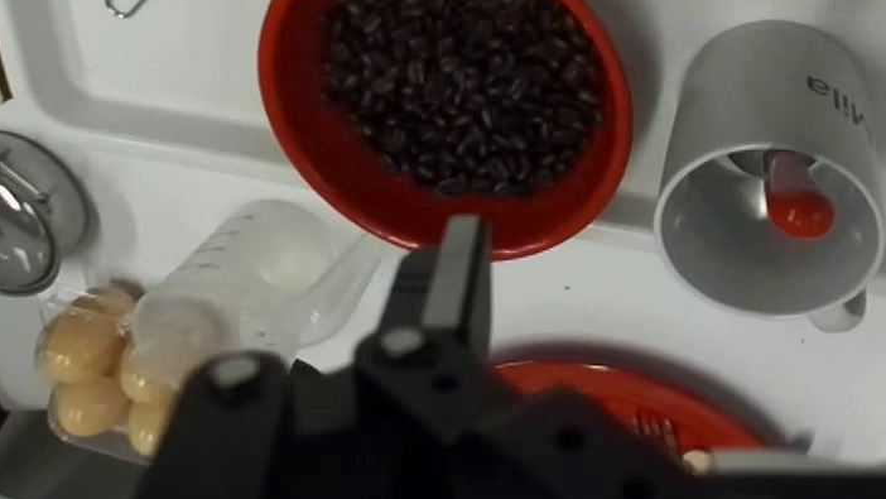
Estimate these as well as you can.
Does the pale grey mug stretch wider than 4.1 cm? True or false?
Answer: True.
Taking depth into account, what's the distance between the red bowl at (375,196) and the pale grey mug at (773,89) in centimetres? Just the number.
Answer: 19.5
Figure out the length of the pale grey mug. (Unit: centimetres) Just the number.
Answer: 11.9
